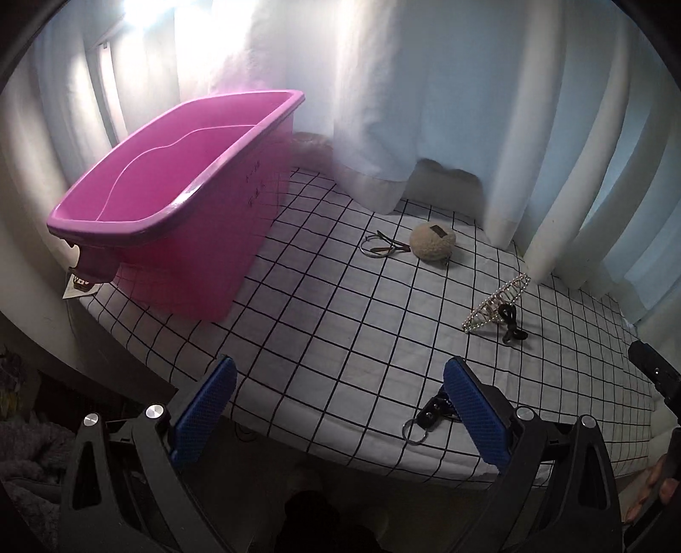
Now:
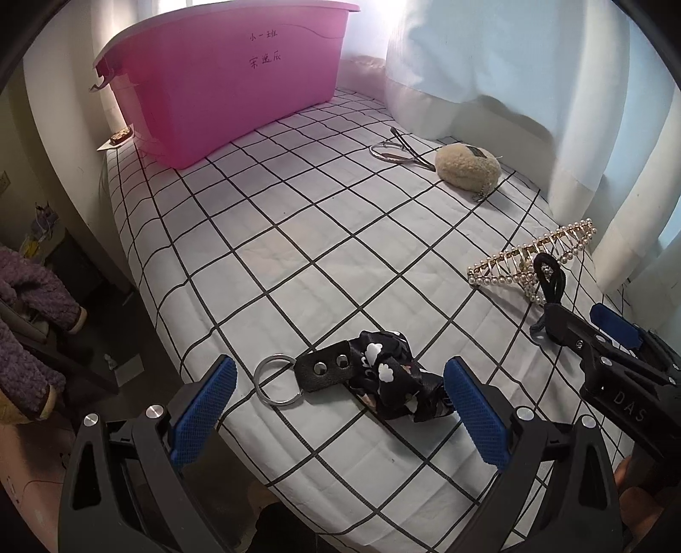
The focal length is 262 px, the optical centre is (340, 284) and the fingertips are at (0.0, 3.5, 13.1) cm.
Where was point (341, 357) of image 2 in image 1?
[434, 405]
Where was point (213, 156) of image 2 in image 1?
[240, 298]
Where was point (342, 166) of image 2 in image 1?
[354, 277]
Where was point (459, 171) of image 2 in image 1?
[433, 253]
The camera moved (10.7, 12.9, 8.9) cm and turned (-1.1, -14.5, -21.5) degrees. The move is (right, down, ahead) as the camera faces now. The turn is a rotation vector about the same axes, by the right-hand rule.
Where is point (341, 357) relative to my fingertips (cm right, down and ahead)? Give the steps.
Same point in image 1: (434, 405)
Lens distortion: too large to triangulate
Depth by eye ≈ 13.7 cm
Right of the camera = (x − centre x) × depth / focal length = (341 − 340) × 13.7 / 262 = 0.1 cm
Down from the camera = (y − centre y) × depth / focal length = (357 − 284) × 13.7 / 262 = 3.8 cm
Offset = (right, down, depth) − fingertips = (0.1, 3.8, 13.7) − (0.0, 3.5, 13.1) = (0.1, 0.3, 0.6) cm
Between the fingers? maybe
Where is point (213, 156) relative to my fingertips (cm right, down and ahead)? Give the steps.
Same point in image 1: (240, 298)
Lens distortion: too large to triangulate
Depth by eye ≈ 25.4 cm
Right of the camera ≈ -15.0 cm
Down from the camera ≈ -15.1 cm
Offset = (right, down, depth) − fingertips = (-15.0, -15.1, 25.4) − (0.0, 3.5, 13.1) = (-15.0, -18.6, 12.3) cm
Between the fingers? no
